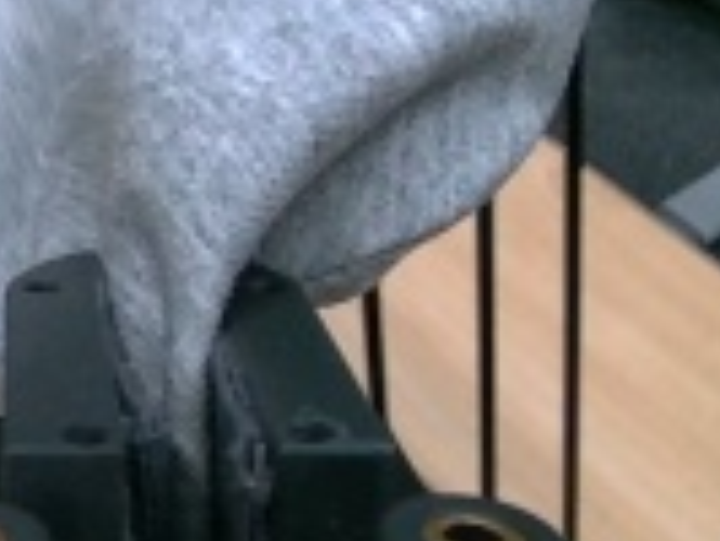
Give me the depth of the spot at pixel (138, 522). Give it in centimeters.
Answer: 9.3 centimeters
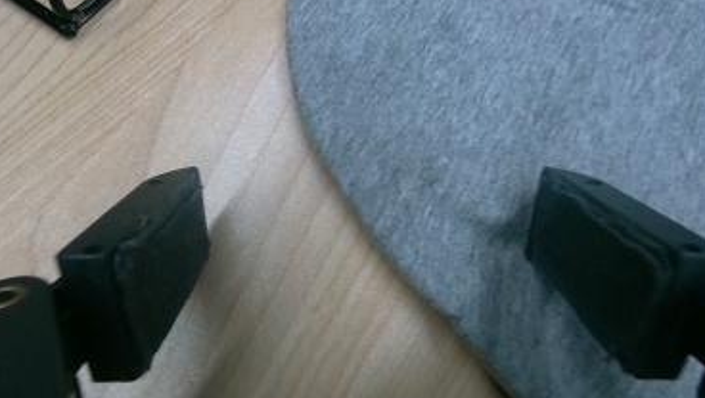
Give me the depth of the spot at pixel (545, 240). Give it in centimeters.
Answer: 8.6 centimeters
